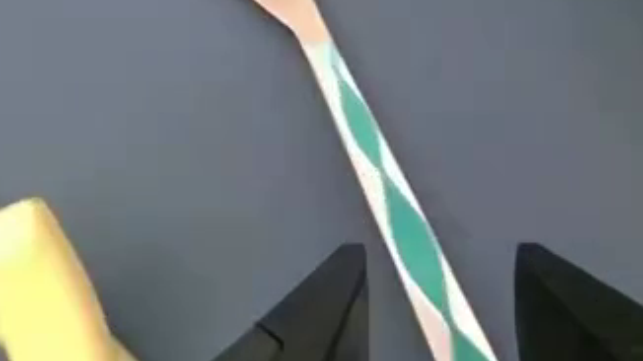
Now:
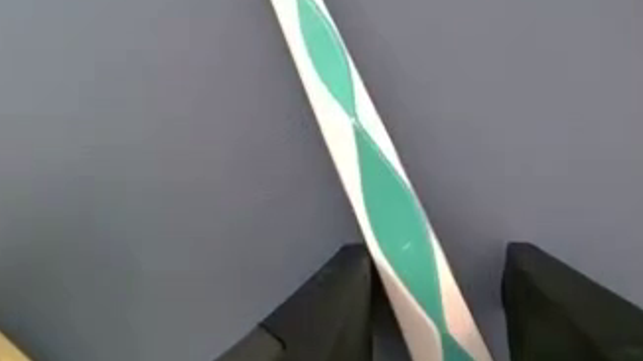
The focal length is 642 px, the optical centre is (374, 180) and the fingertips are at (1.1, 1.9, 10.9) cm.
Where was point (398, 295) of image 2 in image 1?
[417, 303]
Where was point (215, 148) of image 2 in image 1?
[280, 196]
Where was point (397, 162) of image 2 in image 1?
[413, 200]
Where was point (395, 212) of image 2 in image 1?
[412, 234]
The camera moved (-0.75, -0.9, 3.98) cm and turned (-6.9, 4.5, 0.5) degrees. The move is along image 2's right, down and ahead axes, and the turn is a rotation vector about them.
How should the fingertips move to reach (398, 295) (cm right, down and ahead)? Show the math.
Match in image 1: (417, 303)
Lens distortion: small
With the camera's turn undone = (417, 303) rotated by (6.9, -4.5, -0.5) degrees = (367, 224)
Shift in y = 224 - 295 = -71 px
Pixels from centre = 224 - 180 = 44 px
Depth = (focal length * move down - pixels from centre * move ahead) / shift = (642 * (-0.9) - 44 * 3.98) / (-71) = (-577.8 - 175.12) / (-71) = -752.92 / (-71) = 10.6 cm
Right of the camera = (x - centre x) * depth / focal length = (398 - 374) * 10.6 / 642 = 0.4 cm
Down from the camera = (y - centre y) * depth / focal length = (295 - 180) * 10.6 / 642 = 1.9 cm
From the fingertips = (right, down, depth) - fingertips = (0.4, 1.9, 10.6) - (1.1, 1.9, 10.9) = (-0.7, 0.0, -0.3) cm
Would the fingertips close on that exact spot? yes
